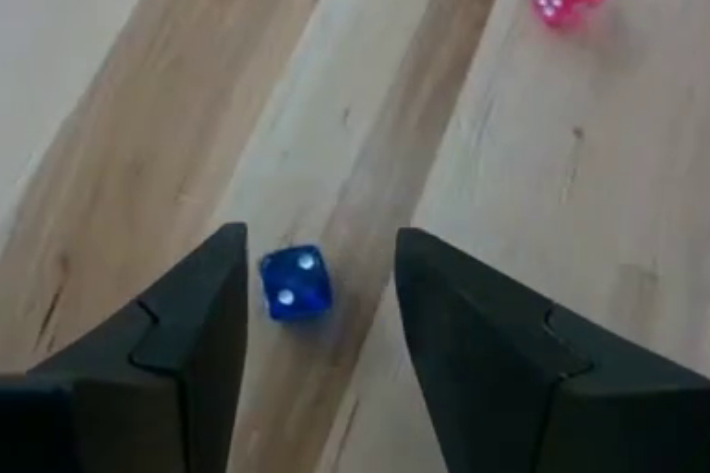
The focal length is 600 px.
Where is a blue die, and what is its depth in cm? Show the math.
Pixel: (293, 281)
Edge pixels: (288, 249), (305, 323)
Size in pixels = √((305 − 288)² + (323 − 249)²) = 76 px
Real size ≈ 1.7 cm
Distance from the camera = focal length × real size / size in pixels = 600 × 1.7 / 76 = 13.4 cm
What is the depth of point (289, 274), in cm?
12.5
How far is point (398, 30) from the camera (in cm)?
16.1
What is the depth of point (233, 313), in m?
0.089
